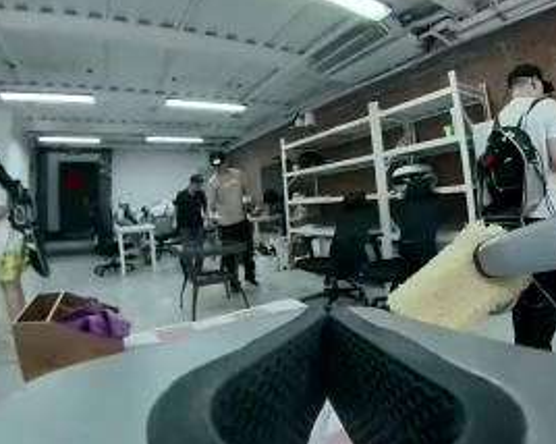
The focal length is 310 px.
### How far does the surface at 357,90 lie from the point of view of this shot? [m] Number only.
4.039

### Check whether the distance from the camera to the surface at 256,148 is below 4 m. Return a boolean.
False

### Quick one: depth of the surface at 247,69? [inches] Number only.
162.1

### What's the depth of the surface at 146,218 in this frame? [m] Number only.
5.936

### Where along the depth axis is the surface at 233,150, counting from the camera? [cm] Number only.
654.2

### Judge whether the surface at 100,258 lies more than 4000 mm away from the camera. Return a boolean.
True

